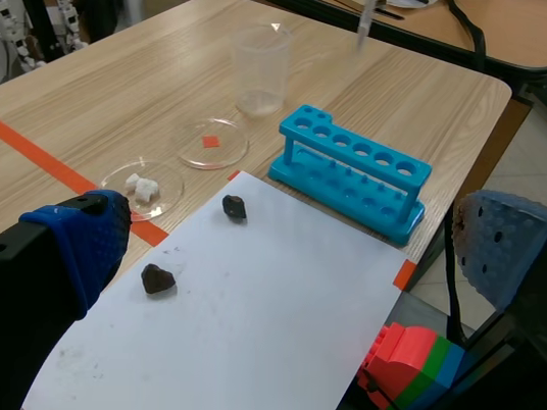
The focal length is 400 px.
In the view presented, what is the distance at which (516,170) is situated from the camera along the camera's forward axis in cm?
153.1

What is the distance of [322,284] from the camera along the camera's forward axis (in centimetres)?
36.6

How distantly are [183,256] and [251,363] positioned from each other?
12.1 cm

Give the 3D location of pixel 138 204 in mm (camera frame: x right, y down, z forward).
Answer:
(-141, 0, 415)

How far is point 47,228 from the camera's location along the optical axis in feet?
0.263

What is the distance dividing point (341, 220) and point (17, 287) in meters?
0.368

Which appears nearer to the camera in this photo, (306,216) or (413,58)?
(306,216)

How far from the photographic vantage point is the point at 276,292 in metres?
0.357

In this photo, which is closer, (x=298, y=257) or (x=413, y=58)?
(x=298, y=257)

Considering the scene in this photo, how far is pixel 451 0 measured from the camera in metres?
0.880

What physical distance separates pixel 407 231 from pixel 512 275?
1.040ft

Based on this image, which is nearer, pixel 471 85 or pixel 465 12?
pixel 471 85

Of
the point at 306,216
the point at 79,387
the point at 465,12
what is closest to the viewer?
the point at 79,387

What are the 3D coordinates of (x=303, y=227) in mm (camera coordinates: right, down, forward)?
(30, 24, 411)

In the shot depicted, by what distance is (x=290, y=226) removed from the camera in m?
0.411

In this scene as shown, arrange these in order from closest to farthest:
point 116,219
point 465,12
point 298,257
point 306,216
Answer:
point 116,219, point 298,257, point 306,216, point 465,12

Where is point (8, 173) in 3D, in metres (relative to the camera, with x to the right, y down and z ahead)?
(-0.297, -0.035, 0.437)

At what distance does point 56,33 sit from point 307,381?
1.957 meters

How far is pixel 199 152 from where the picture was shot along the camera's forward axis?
482mm

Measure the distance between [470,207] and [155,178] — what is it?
0.387m

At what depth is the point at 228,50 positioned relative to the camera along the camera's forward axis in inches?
26.24

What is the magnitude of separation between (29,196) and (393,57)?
583mm

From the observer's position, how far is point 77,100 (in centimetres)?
54.2
